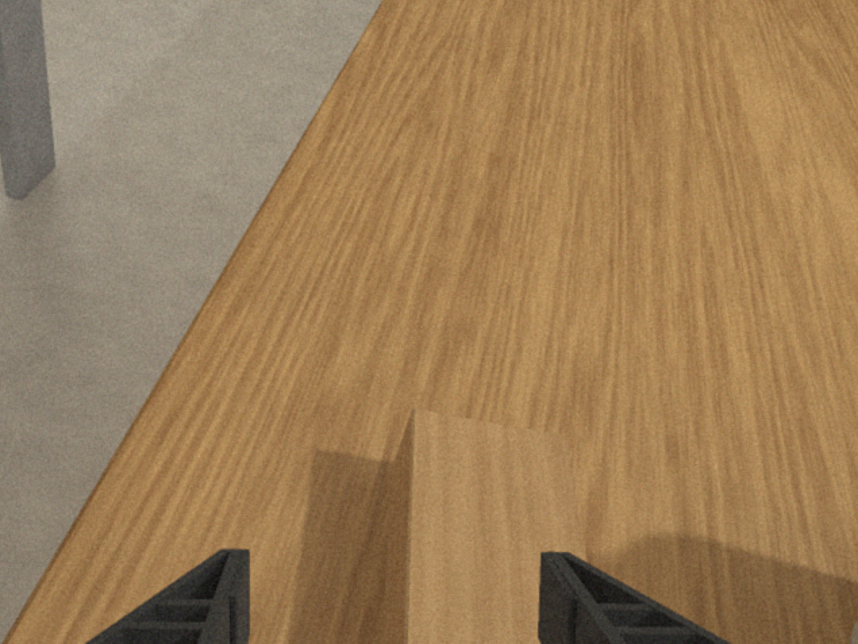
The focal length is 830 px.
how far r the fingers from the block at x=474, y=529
Around 0.069 metres to the block at x=474, y=529.
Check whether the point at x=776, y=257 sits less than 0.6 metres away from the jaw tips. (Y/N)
Y
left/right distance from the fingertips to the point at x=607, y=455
Should be 0.077 metres to the right.
